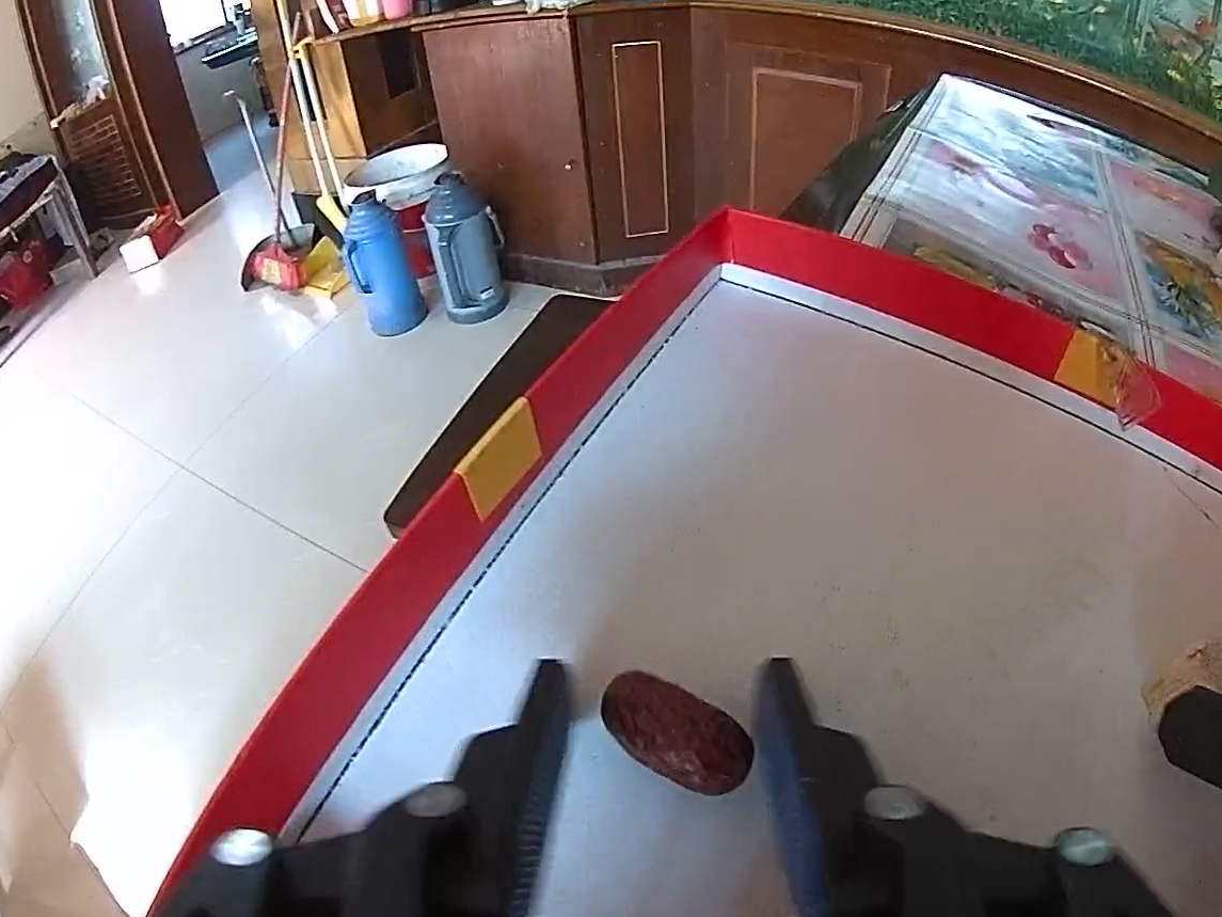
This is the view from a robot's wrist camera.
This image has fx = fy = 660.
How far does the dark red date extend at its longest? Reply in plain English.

2.9 cm, roughly.

